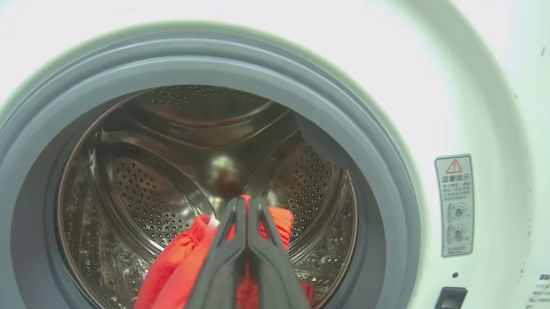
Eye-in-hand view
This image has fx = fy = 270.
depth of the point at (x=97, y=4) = 127 millimetres
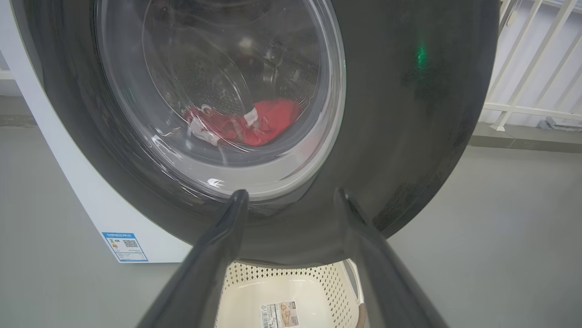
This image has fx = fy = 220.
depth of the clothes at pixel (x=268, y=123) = 424 millimetres
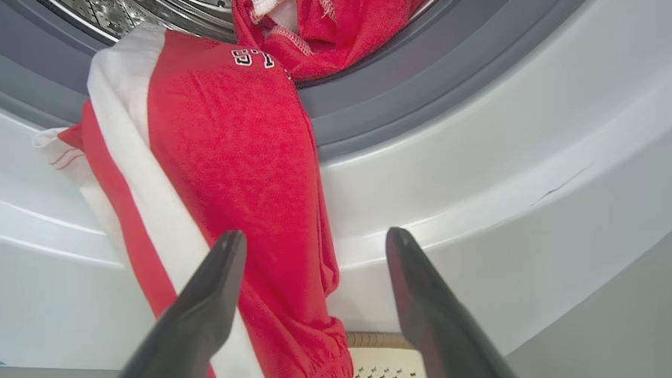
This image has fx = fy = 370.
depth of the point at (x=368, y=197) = 209 millimetres
